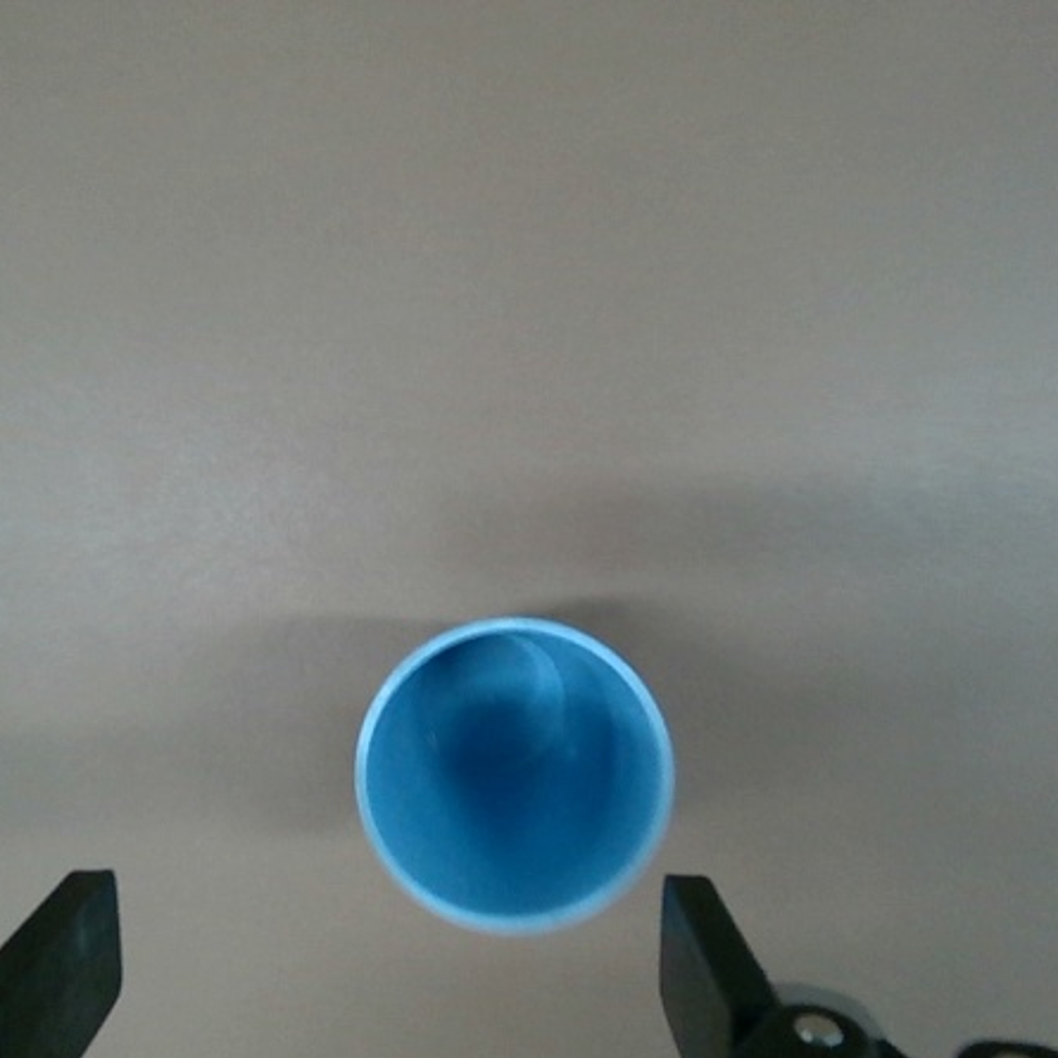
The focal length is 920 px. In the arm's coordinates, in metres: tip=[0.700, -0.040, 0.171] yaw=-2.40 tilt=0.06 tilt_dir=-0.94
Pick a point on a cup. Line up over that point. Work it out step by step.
Cup: pixel (517, 747)
Spot straight below the gripper: (409, 793)
Error right in the image ≈ 0.035 m
Error up in the image ≈ 0.002 m
Image right, in the arm's axes = (cos(yaw), sin(yaw)) = (cos(-2.40), sin(-2.40)) = (-0.737, -0.675)
Image up, in the arm's axes = (-sin(yaw), cos(yaw)) = (0.675, -0.737)
Move = error right × image right + error up × image up = 0.035 × (-0.737, -0.675) + 0.002 × (0.675, -0.737) = (-0.024, -0.025) m
New position = tip + move = (0.700, -0.040) + (-0.024, -0.025) = (0.676, -0.065) m
Distance to move = √((-0.024)² + (-0.025)²) = 0.035 m
Lined up already (within 0.02 m)? 0.035 ≥ 0.02, so no
